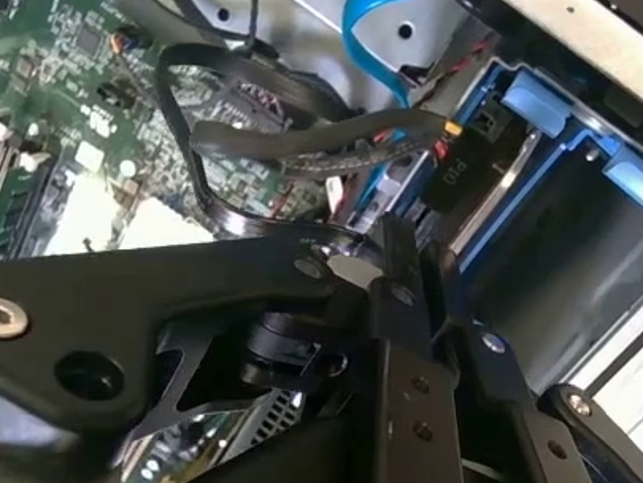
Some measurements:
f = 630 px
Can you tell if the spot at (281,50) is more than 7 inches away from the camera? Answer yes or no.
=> yes
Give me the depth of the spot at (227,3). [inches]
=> 12.3 inches
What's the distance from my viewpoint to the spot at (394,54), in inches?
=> 8.5 inches
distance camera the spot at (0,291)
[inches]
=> 3.2 inches
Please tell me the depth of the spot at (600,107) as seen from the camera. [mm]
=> 150 millimeters
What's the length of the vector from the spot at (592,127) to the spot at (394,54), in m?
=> 0.080 meters
